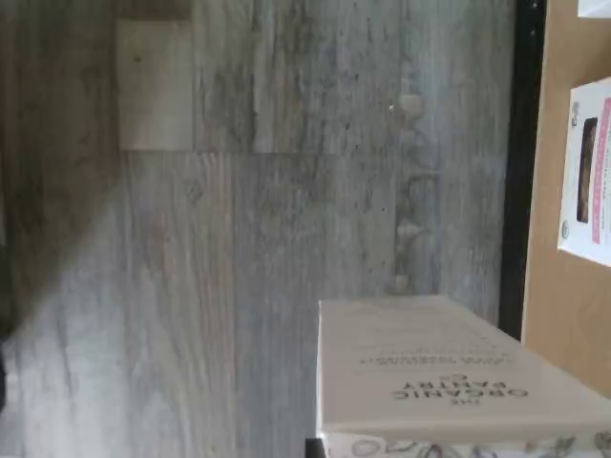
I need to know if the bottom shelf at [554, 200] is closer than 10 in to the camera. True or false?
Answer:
false
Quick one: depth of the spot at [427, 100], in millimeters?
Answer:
494 mm
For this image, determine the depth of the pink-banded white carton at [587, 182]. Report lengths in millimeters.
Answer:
387 mm
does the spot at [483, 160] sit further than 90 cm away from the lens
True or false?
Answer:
false
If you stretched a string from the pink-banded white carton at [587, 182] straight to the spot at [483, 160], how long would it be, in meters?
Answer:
0.124 m
